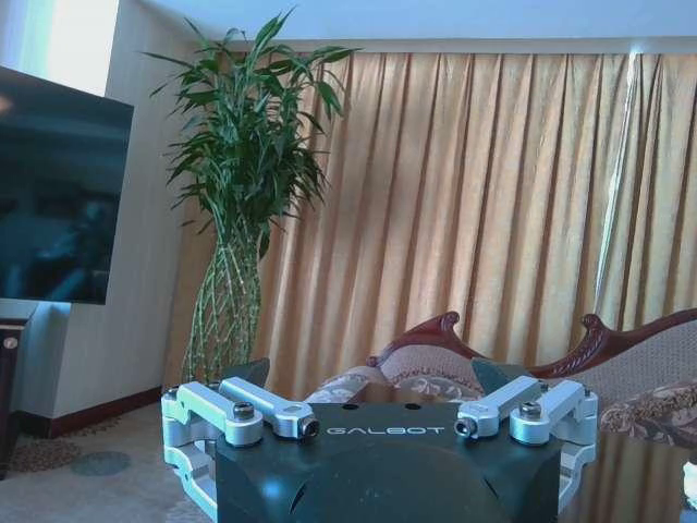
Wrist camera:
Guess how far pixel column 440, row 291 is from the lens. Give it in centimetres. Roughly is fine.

roughly 241 centimetres

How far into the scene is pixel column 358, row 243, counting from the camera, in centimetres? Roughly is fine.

roughly 255 centimetres

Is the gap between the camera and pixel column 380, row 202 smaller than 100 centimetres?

no

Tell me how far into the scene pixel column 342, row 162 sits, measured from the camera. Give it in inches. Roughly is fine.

roughly 102 inches

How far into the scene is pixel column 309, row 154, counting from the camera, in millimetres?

roughly 2059 millimetres

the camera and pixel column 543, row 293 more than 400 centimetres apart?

no

